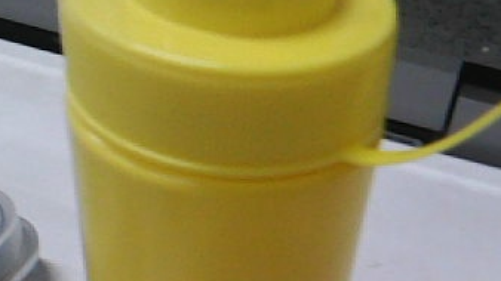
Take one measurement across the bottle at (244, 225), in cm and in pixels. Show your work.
Physical span: about 5.6 cm
Edges: (84, 240), (363, 215)
Span in pixels = sqrt((363 - 84)^2 + (240 - 215)^2) = 280 px
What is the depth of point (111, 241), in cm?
13.8
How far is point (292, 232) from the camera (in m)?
0.13
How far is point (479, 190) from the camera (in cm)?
37.3
